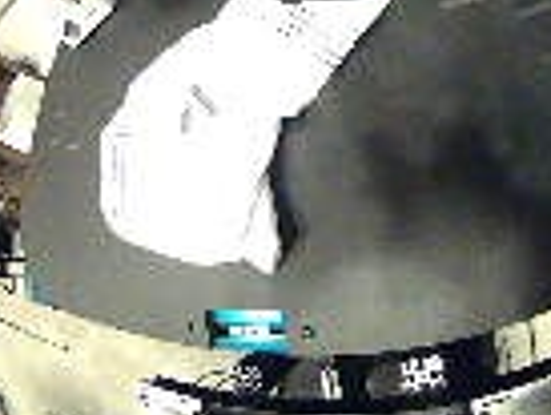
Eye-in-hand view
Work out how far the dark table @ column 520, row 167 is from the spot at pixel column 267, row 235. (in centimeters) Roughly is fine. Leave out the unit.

24

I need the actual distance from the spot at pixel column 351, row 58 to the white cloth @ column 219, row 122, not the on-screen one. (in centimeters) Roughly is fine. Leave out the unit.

16

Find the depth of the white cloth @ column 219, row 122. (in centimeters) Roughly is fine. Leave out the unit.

28

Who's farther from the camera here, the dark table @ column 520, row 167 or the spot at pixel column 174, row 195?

spot at pixel column 174, row 195

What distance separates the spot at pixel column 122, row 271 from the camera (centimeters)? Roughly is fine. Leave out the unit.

44

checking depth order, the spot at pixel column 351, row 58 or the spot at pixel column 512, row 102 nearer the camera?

spot at pixel column 512, row 102

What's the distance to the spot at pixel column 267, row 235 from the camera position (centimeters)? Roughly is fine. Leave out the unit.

30

